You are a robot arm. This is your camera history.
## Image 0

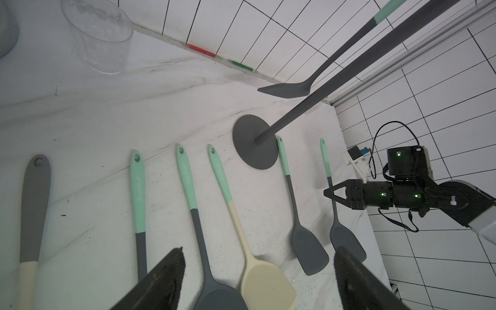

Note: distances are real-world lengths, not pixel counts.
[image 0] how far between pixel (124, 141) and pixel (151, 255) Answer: About 166 millimeters apart.
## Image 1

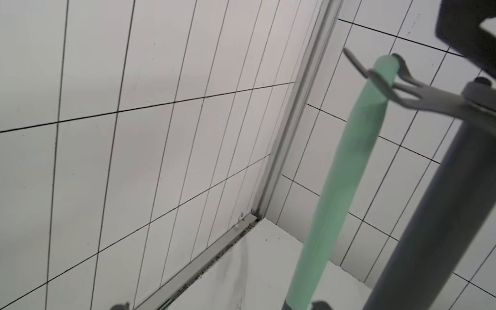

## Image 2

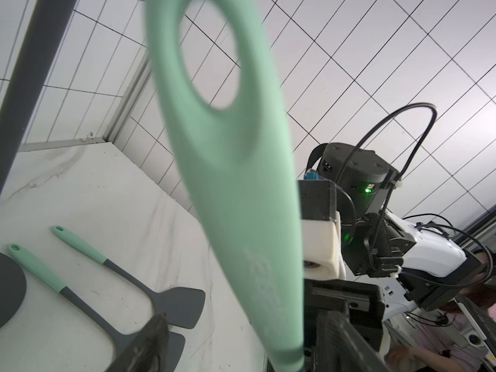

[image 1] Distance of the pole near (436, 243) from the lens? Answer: About 127 millimeters.
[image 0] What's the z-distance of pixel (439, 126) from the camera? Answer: 541 millimeters, roughly.
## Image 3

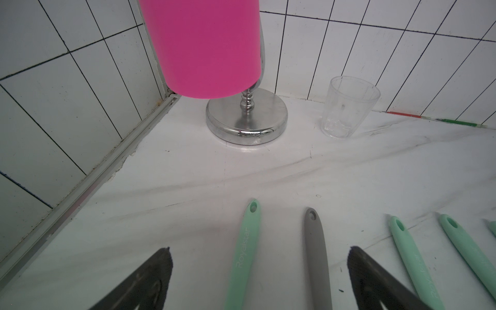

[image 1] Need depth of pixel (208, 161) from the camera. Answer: About 492 millimeters.
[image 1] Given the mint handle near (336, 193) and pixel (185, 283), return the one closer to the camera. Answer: The mint handle near (336, 193), I think.
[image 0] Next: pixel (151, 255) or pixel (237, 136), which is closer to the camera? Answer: Pixel (151, 255), I think.
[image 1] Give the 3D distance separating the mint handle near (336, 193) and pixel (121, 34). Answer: Straight line: 219 millimeters.
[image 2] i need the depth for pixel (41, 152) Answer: Its depth is about 518 millimeters.
